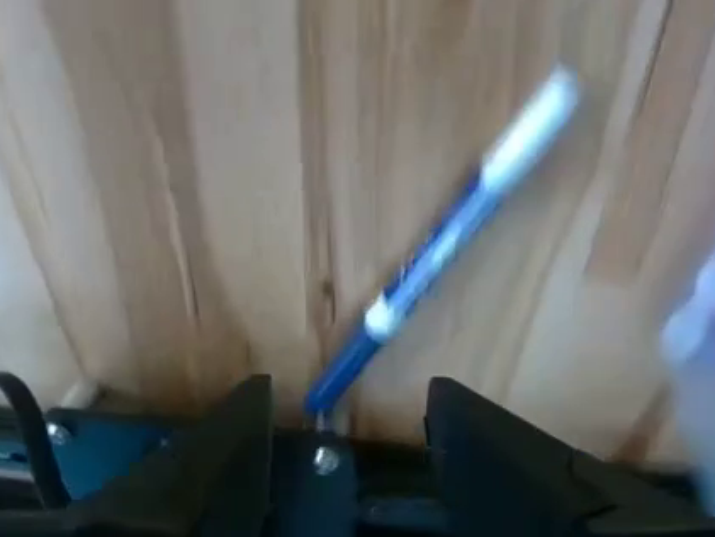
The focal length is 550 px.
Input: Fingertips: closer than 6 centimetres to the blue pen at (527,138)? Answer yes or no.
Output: no
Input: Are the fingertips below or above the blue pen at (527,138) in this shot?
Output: below
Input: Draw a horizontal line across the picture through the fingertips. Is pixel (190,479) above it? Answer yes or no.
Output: no
